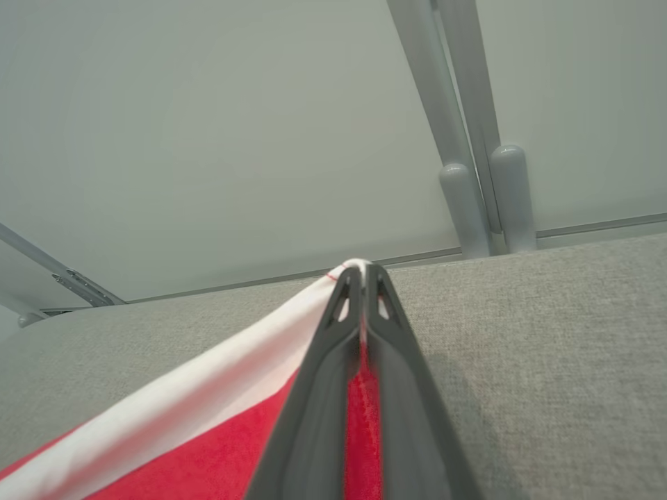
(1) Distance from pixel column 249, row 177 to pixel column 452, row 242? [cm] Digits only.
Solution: 32.9
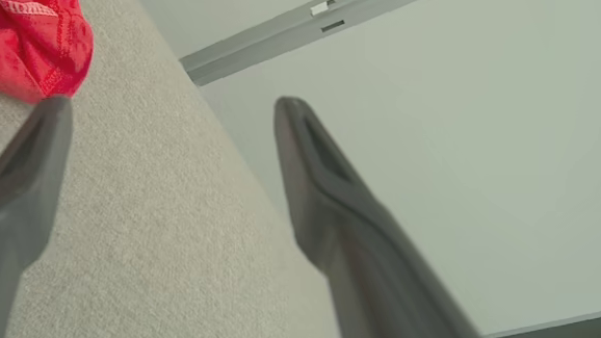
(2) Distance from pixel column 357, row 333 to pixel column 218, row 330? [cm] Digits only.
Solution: 28.3
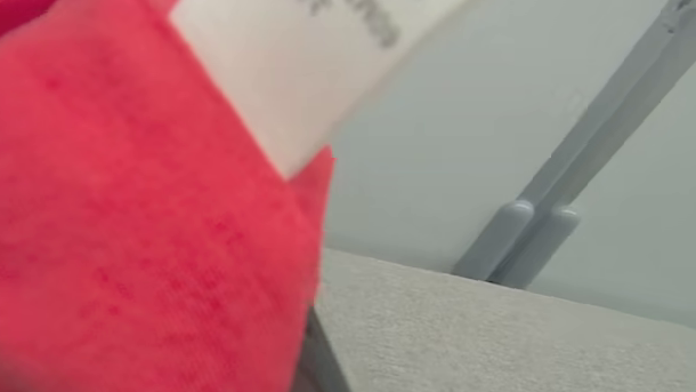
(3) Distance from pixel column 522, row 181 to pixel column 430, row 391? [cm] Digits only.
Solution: 44.5
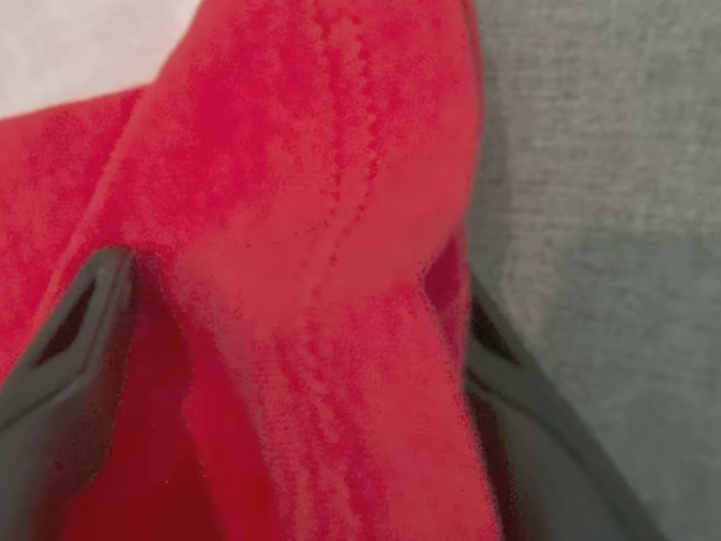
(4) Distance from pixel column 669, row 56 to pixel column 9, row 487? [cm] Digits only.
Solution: 8.8
